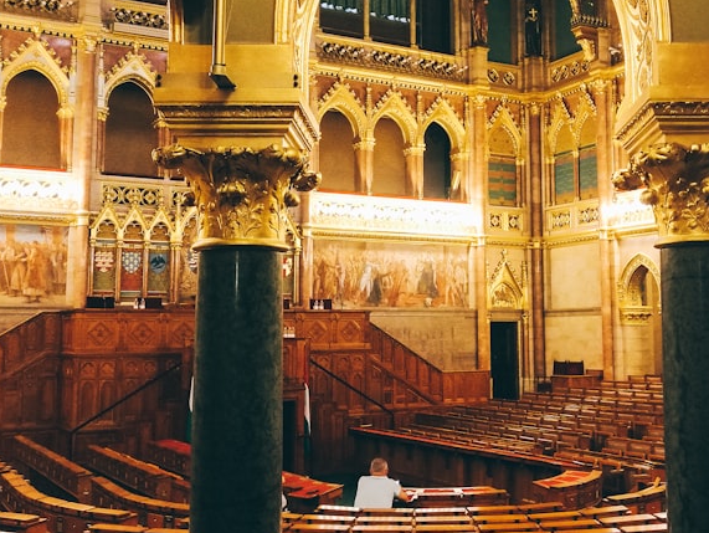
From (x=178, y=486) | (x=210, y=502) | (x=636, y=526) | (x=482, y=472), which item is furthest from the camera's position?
(x=482, y=472)

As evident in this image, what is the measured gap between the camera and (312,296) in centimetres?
1868

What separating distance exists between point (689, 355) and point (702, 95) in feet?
4.18

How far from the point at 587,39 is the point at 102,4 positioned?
10.1m

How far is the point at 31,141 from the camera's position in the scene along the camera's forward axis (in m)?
18.2

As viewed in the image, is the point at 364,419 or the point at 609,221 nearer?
the point at 364,419

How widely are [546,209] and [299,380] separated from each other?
365 inches

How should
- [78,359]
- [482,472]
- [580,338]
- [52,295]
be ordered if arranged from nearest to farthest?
[482,472] < [78,359] < [52,295] < [580,338]

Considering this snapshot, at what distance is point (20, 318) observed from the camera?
1665 centimetres

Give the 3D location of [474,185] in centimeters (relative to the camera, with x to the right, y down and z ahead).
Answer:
(277, -185, 2055)

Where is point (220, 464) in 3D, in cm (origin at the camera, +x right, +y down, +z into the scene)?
(-61, 90, 430)

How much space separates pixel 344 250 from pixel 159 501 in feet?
37.1

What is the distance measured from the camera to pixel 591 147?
66.4ft

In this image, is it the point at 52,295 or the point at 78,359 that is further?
the point at 52,295

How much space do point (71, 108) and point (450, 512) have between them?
12.9 meters

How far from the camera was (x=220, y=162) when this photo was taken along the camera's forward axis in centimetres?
441

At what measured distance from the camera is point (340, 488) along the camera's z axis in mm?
8941

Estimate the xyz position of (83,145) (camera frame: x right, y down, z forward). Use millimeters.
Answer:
(-4981, -2251, 17285)

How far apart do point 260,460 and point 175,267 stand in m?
13.7

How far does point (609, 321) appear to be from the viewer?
63.5ft

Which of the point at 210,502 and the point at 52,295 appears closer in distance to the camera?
the point at 210,502

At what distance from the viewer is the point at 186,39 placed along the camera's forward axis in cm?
455

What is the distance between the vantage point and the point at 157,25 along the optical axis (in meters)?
18.1
